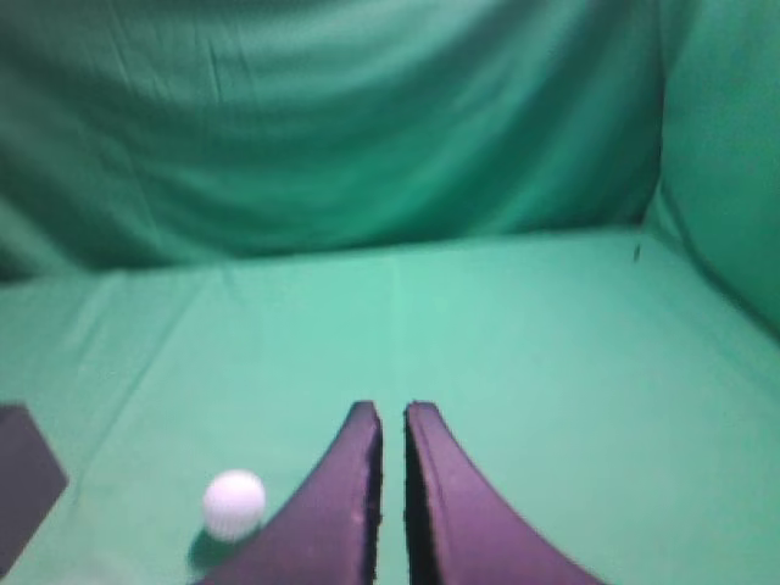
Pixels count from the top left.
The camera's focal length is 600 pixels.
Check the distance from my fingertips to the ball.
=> 11.6 inches
